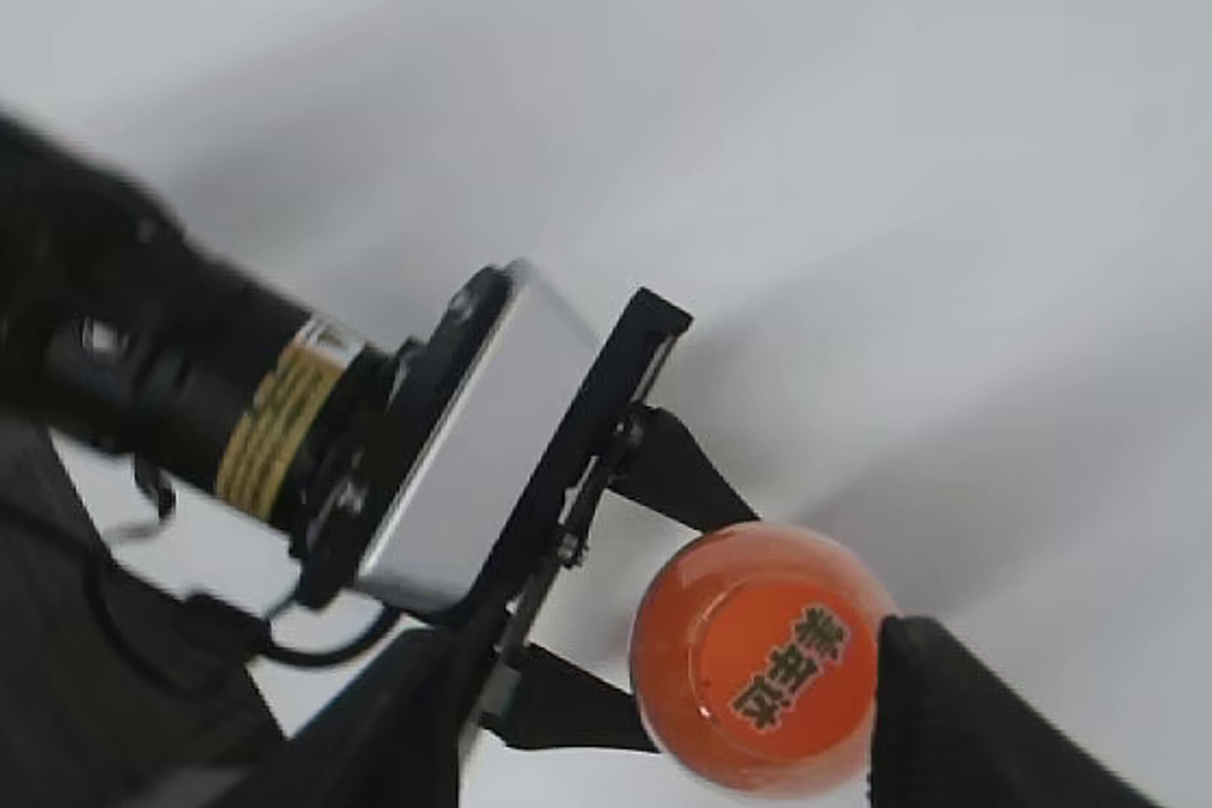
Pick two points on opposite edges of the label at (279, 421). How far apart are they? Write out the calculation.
Actual size ~ 5.4 cm
Endpoints: (234, 504), (332, 327)
Apparent size = sqrt((332 - 234)**2 + (504 - 327)**2) = 202 px
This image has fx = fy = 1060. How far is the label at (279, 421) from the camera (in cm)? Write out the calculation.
Distance = focal length * actual size / apparent size = 1060 * 5.4 / 202 = 28.3 cm
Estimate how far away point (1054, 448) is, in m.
0.42
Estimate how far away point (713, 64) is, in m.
0.46
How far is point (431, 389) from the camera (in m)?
0.22
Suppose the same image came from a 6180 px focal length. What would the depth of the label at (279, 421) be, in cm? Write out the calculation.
Distance = focal length * actual size / apparent size = 6180 * 5.4 / 202 = 165.2 cm
